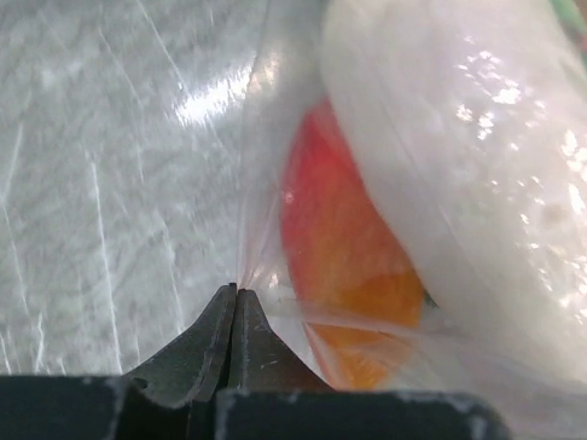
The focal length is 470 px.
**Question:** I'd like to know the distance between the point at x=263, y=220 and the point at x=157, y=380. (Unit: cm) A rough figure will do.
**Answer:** 16

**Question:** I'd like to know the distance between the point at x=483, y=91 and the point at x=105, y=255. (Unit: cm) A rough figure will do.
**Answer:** 19

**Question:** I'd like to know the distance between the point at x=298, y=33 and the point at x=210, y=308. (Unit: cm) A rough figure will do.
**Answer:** 14

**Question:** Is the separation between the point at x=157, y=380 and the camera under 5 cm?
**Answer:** Nope

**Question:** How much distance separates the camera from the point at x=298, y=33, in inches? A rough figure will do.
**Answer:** 8

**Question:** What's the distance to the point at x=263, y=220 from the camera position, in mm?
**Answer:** 228

